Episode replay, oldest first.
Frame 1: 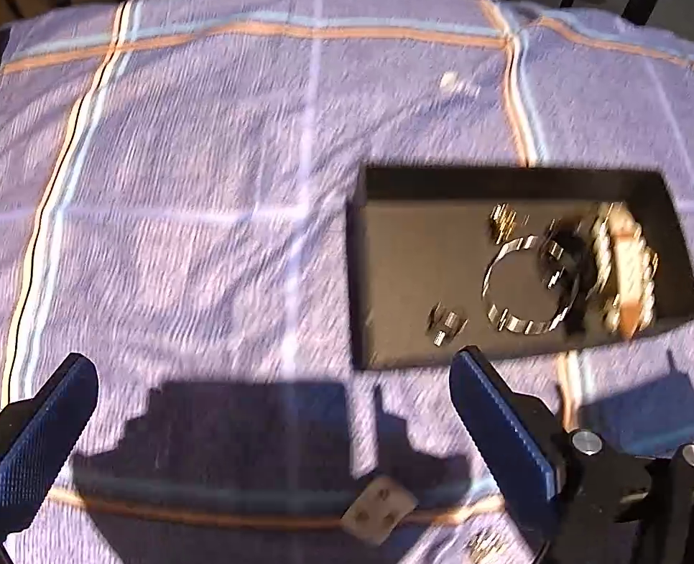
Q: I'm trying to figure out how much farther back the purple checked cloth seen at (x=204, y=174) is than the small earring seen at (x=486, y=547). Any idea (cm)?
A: Along the optical axis, the purple checked cloth seen at (x=204, y=174) is offset behind the small earring seen at (x=486, y=547) by 6 cm.
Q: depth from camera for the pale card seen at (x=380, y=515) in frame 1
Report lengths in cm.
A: The scene depth at the pale card seen at (x=380, y=515) in frame 1 is 19 cm.
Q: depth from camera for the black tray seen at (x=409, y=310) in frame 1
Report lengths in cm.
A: From the lens, the black tray seen at (x=409, y=310) in frame 1 is about 22 cm away.
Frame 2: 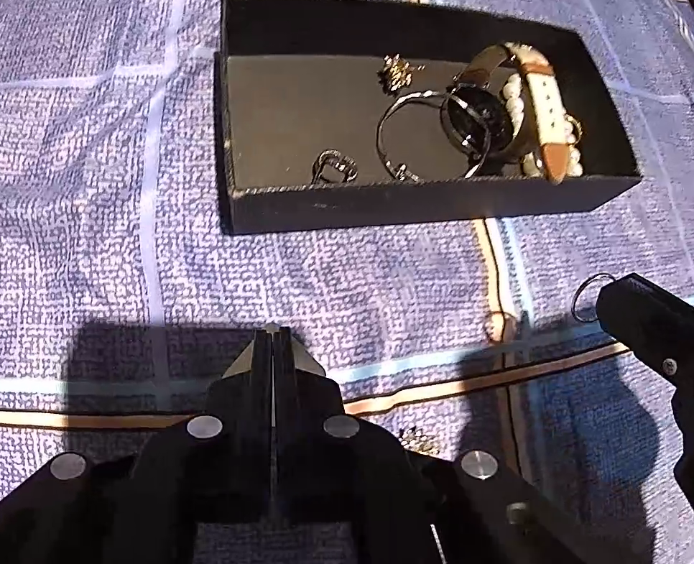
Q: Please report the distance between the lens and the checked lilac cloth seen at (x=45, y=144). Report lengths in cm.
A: Seen from the camera, the checked lilac cloth seen at (x=45, y=144) lies at a depth of 16 cm.
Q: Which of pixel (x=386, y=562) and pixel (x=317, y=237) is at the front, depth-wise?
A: Between pixel (x=386, y=562) and pixel (x=317, y=237), the one more in the foreground is pixel (x=386, y=562).
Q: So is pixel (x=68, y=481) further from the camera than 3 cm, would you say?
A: yes
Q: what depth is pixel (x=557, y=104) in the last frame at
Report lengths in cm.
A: Relative to the camera, pixel (x=557, y=104) in the last frame sits at a depth of 16 cm.
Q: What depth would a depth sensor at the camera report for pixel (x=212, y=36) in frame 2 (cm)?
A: Pixel (x=212, y=36) in frame 2 is at a depth of 19 cm.
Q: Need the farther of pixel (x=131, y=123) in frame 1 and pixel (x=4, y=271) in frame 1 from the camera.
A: Ranking pixel (x=131, y=123) in frame 1 and pixel (x=4, y=271) in frame 1 by depth, the farther comes out as pixel (x=131, y=123) in frame 1.
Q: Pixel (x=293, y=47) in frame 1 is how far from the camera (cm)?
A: Pixel (x=293, y=47) in frame 1 has a depth from the camera of 28 cm.
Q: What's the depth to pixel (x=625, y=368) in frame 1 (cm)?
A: The estimated depth of pixel (x=625, y=368) in frame 1 from the camera is 22 cm.
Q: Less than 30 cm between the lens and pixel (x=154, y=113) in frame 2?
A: yes
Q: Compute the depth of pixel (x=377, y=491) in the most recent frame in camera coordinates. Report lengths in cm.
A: The picture puts pixel (x=377, y=491) in the most recent frame at a depth of 7 cm.
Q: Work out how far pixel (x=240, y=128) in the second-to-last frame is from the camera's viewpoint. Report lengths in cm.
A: As far as I can tell, pixel (x=240, y=128) in the second-to-last frame is 25 cm from the camera.
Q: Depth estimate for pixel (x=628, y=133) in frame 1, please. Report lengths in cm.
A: The z-distance from the camera to pixel (x=628, y=133) in frame 1 is 27 cm.
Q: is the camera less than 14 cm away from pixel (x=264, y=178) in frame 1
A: no
